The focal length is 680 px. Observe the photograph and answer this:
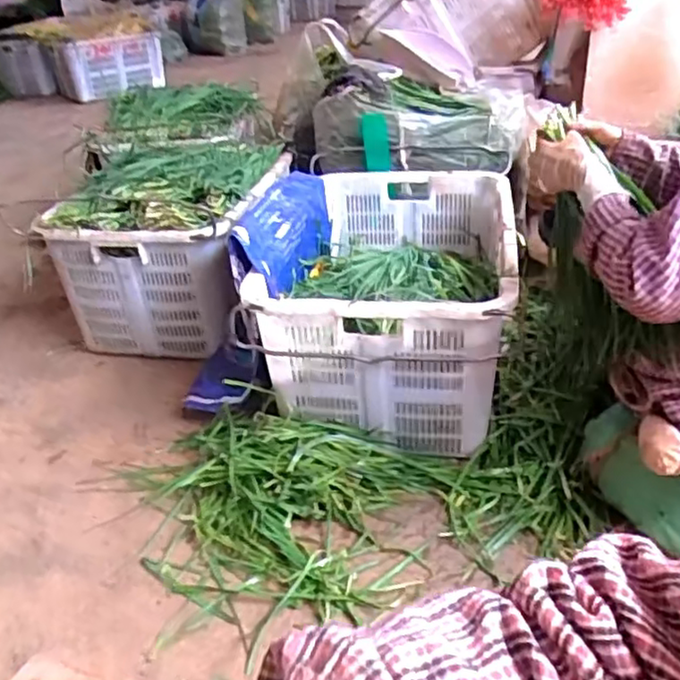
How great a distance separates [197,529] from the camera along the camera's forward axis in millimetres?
1083

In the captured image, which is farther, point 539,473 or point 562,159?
point 539,473

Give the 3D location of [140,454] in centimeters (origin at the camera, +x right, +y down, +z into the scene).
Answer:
(-36.3, 20.8, 123.7)

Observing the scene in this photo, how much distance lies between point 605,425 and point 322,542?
0.479 m

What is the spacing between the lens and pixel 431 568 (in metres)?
1.033

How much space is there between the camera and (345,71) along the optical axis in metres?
1.485

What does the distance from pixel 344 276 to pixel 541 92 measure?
836mm

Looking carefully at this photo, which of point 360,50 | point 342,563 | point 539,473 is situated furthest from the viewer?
point 360,50

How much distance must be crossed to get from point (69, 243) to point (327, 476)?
66.4cm

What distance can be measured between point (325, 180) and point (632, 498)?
888mm

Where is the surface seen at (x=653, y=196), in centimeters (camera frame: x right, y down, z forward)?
(49.1, -22.5, 106.9)

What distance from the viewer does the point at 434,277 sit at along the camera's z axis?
47.82 inches

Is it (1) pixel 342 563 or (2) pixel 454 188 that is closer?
(1) pixel 342 563

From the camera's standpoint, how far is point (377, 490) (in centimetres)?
113.5

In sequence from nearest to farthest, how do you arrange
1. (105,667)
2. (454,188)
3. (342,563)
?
(105,667)
(342,563)
(454,188)

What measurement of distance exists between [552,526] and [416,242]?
2.436ft

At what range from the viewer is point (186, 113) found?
1.753 metres

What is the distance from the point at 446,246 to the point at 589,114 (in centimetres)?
53.7

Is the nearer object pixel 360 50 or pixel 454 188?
pixel 454 188

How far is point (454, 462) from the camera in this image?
119.9 cm

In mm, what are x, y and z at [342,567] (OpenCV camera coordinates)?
(3, 339, 1015)

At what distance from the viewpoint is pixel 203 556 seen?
1046mm

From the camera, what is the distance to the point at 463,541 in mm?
1068
